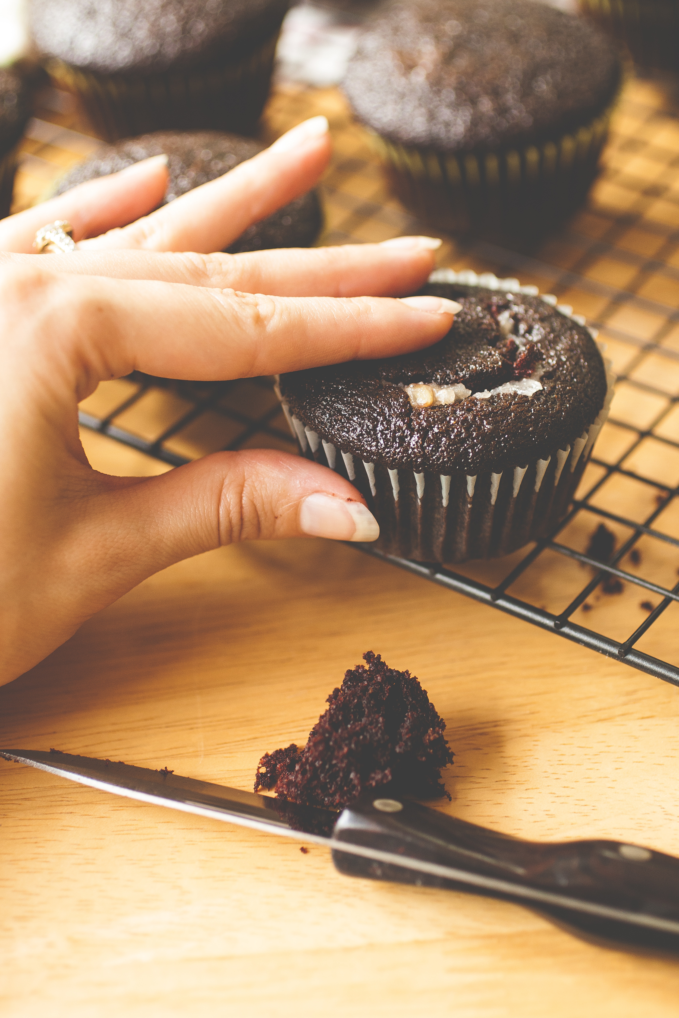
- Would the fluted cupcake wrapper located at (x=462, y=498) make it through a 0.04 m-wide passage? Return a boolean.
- False
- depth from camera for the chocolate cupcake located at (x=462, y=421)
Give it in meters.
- Roughly 0.272 m.
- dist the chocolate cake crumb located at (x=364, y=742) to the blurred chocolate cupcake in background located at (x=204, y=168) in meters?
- Roughly 0.169 m.
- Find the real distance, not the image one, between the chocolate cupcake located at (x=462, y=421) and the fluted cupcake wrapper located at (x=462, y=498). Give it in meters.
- Roughly 0.017 m.
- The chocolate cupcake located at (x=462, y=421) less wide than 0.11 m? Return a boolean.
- True
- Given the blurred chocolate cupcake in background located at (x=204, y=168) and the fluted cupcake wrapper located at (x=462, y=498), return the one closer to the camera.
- The fluted cupcake wrapper.
